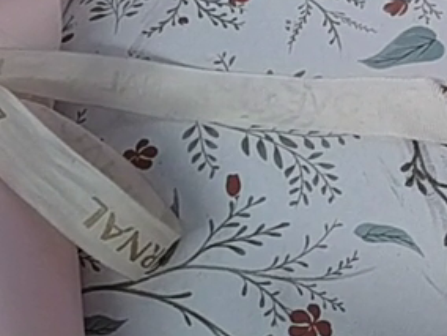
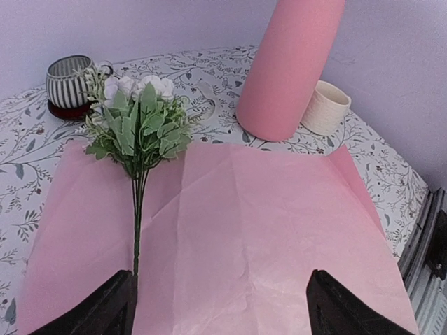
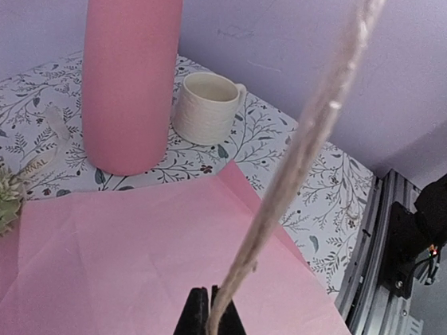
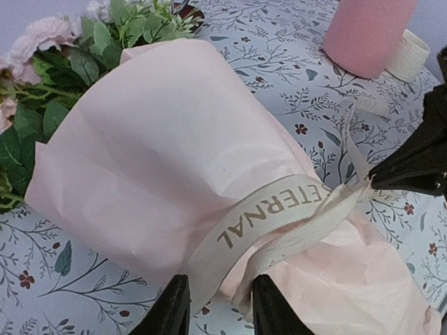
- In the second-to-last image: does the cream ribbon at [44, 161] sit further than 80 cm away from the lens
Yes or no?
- No.
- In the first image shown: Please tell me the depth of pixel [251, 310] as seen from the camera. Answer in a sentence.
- From where the picture was taken, pixel [251, 310] is about 18 cm away.
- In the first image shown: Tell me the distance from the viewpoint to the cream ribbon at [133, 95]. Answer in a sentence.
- Seen from the camera, the cream ribbon at [133, 95] lies at a depth of 23 cm.
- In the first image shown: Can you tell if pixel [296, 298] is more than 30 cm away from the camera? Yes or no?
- No.
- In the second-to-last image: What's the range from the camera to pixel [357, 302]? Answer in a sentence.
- From the lens, pixel [357, 302] is about 31 cm away.
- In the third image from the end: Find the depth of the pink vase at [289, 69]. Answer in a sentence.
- Seen from the camera, the pink vase at [289, 69] lies at a depth of 32 cm.
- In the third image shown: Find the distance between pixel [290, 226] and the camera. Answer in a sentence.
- The range from the camera to pixel [290, 226] is 37 cm.
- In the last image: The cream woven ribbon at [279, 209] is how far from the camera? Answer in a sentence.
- The camera's distance to the cream woven ribbon at [279, 209] comes out to 11 cm.
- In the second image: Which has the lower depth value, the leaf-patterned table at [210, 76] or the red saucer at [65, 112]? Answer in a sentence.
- Of the leaf-patterned table at [210, 76] and the red saucer at [65, 112], the shallower in depth is the red saucer.
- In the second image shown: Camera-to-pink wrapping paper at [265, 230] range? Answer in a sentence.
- The depth of the pink wrapping paper at [265, 230] is 31 cm.
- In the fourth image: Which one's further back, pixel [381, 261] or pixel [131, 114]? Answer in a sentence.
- Of pixel [381, 261] and pixel [131, 114], the more distant from the viewpoint is pixel [381, 261].
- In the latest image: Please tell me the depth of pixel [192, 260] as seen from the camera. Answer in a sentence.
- The depth of pixel [192, 260] is 11 cm.
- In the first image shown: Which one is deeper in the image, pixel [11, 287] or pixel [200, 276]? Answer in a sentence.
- Between pixel [11, 287] and pixel [200, 276], the one that lies farther from the camera is pixel [200, 276].
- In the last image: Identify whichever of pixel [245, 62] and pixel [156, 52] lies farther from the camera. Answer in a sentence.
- Seen from the camera, of pixel [245, 62] and pixel [156, 52] the further one is pixel [245, 62].
